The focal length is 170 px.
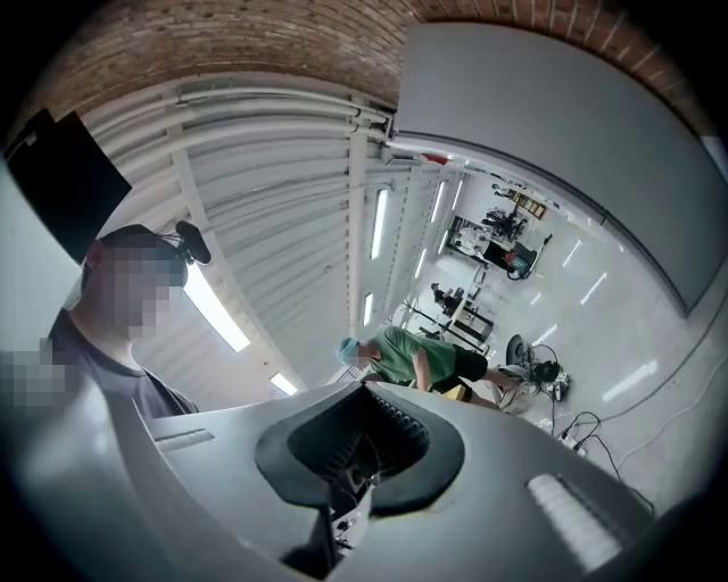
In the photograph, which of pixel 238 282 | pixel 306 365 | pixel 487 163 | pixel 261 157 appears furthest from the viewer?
pixel 306 365

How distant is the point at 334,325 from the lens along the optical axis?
388.4 centimetres

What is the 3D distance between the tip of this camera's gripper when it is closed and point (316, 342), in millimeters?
3803

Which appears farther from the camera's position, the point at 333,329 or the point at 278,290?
the point at 333,329

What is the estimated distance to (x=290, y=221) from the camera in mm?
1970

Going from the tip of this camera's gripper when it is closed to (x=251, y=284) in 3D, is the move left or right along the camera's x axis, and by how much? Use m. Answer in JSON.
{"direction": "left", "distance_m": 1.452}

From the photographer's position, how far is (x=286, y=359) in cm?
295.7

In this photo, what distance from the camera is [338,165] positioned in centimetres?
198.5

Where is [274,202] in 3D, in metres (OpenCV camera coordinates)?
(-1.038, -1.086, 1.683)

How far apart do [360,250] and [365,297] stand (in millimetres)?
1296

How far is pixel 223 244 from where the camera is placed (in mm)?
1483

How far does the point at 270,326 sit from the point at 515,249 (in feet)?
14.012

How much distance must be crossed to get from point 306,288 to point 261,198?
1.532 meters

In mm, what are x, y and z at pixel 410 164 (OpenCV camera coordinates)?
(828, -2496, 2682)

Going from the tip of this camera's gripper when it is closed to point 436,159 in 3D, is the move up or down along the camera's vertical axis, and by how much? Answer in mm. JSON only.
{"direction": "up", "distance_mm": 717}

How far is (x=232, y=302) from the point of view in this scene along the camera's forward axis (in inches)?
74.14

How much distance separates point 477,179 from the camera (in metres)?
3.964

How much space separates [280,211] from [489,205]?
5269mm

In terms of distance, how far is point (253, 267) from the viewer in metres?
1.884

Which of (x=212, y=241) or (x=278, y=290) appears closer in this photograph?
(x=212, y=241)

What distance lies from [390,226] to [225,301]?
3.330m

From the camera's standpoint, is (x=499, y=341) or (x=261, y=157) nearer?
(x=261, y=157)

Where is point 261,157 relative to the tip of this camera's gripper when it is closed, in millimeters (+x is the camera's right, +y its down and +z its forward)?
(-1035, -1455, 1165)

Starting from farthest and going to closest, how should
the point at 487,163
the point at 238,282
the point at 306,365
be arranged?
1. the point at 306,365
2. the point at 238,282
3. the point at 487,163

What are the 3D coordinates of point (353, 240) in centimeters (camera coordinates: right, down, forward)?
(-21.7, -100.1, 290.0)

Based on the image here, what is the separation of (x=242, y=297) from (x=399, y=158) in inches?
121.10

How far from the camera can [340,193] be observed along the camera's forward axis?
2310mm
